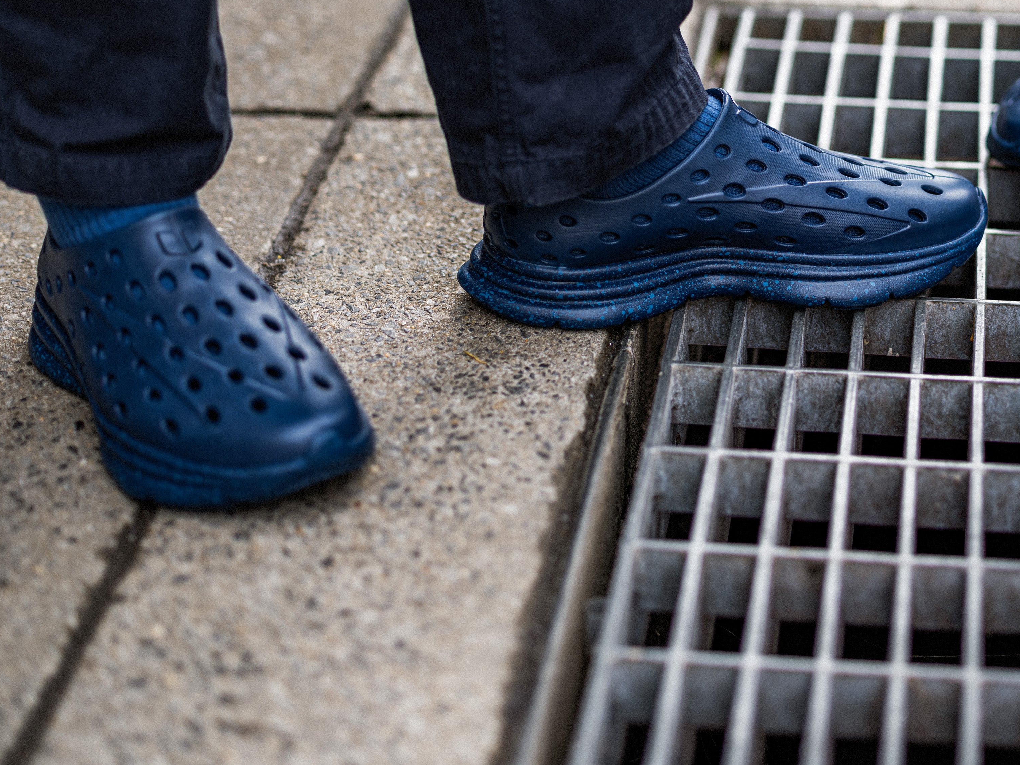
The span of the navy rubber shoe at column 730, row 232 from edge to edge is twelve centimetres.
Based on the photo, the length of the navy rubber shoe at column 730, row 232 is estimated at thirty centimetres.
The maximum extent of the shoe outsole at column 704, row 282 is roughly twenty-nine centimetres.
